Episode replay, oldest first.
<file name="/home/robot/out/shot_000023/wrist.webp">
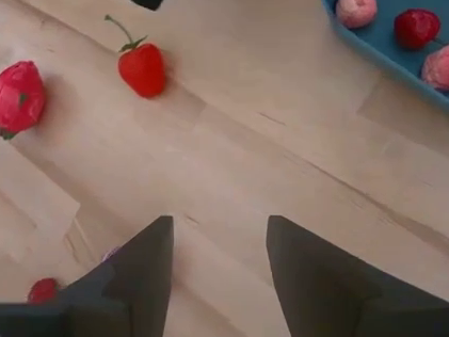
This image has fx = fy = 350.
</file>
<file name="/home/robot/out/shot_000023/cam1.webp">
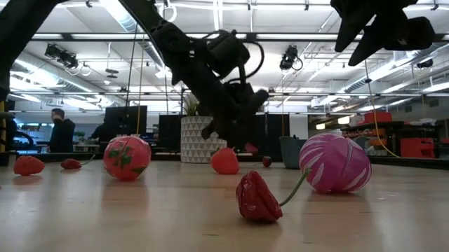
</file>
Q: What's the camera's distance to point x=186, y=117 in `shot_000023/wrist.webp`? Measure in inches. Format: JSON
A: {"result_in": 11.4}
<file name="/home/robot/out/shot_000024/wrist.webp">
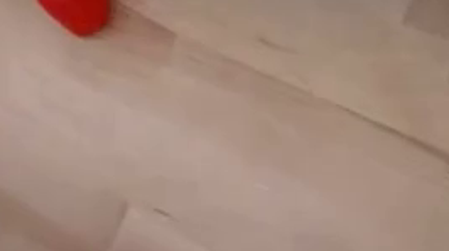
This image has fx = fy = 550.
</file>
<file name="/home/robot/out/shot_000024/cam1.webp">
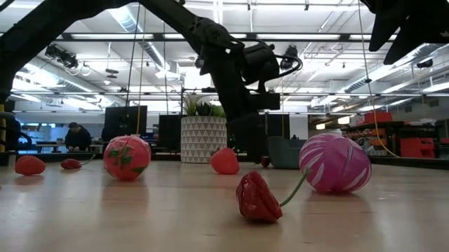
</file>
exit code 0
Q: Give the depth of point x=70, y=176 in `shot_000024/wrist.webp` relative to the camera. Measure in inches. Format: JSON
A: {"result_in": 12.0}
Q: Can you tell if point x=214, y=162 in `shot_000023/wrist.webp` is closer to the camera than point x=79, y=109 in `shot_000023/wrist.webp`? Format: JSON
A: {"result": true}
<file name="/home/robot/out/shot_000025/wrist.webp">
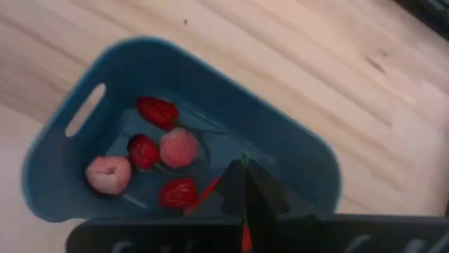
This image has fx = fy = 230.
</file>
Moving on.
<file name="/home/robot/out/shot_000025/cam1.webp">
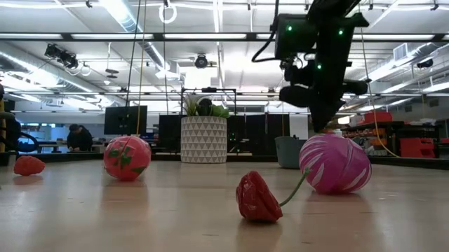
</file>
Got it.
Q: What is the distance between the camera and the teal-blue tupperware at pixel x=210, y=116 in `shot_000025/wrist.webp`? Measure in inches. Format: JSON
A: {"result_in": 6.8}
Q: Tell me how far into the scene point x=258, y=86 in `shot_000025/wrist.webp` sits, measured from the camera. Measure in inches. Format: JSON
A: {"result_in": 7.7}
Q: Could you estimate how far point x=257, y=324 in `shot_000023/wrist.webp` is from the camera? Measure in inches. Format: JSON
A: {"result_in": 10.1}
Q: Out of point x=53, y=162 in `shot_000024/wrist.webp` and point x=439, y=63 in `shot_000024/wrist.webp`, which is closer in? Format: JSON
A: {"result": "point x=439, y=63 in `shot_000024/wrist.webp`"}
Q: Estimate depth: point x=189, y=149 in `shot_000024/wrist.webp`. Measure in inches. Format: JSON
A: {"result_in": 11.1}
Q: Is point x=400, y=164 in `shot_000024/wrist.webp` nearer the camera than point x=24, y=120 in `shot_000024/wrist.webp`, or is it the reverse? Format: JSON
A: {"result": "point x=400, y=164 in `shot_000024/wrist.webp`"}
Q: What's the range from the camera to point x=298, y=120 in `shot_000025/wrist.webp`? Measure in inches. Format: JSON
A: {"result_in": 8.0}
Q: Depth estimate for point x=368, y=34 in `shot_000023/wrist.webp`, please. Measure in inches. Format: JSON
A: {"result_in": 9.9}
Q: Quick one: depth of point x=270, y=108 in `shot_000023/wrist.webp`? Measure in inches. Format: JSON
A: {"result_in": 10.6}
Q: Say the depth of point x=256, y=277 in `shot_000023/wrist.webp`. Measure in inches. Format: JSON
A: {"result_in": 10.3}
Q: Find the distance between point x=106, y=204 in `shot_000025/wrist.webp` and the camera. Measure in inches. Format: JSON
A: {"result_in": 5.8}
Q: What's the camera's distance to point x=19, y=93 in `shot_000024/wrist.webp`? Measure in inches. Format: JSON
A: {"result_in": 12.9}
